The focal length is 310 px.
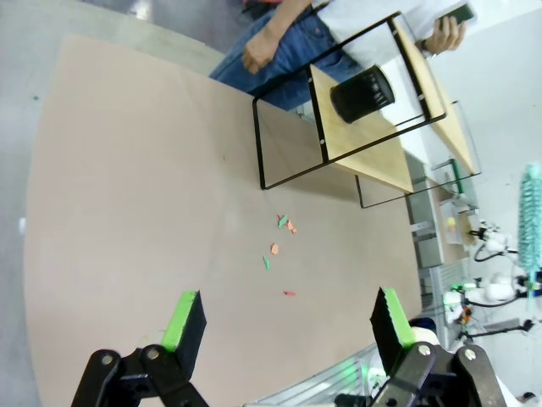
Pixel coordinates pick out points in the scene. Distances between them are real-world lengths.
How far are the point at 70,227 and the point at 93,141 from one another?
128mm

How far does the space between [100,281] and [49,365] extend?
13.3cm

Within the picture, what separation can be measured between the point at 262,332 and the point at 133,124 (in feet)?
1.333

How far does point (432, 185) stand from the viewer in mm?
1979

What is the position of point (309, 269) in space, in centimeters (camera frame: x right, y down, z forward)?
(8.1, 12.8, 63.4)

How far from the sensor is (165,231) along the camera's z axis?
42.9cm

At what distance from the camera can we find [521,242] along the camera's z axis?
56.1 cm

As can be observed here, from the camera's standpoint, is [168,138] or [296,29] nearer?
[168,138]

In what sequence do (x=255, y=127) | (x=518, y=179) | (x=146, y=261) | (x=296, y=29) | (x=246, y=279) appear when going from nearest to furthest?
1. (x=146, y=261)
2. (x=246, y=279)
3. (x=255, y=127)
4. (x=296, y=29)
5. (x=518, y=179)

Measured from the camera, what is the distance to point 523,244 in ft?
1.813

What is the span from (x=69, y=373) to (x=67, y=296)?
98 mm

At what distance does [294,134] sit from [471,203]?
252.7 centimetres

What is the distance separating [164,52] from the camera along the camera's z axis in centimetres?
140.2

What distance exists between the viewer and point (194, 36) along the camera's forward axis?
157.4cm

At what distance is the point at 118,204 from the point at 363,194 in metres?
0.709

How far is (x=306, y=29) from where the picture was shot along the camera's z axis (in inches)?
29.15

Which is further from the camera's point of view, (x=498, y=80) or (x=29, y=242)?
(x=498, y=80)

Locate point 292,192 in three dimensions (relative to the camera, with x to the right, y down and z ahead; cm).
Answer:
(4.6, -3.2, 65.7)

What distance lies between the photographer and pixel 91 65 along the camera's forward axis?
39.0 centimetres

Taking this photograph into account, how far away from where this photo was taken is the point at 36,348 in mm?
257

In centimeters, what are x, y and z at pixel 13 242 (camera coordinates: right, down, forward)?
(-86.0, 11.7, 76.2)

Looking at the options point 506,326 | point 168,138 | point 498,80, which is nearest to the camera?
point 168,138
